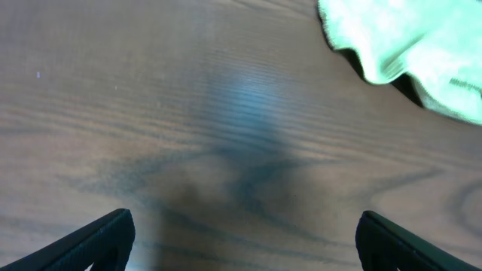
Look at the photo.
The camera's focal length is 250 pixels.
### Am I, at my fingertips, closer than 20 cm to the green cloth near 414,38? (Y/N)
N.

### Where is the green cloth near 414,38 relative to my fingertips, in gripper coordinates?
Right by 22.4 cm, then up by 4.8 cm, then forward by 26.9 cm.

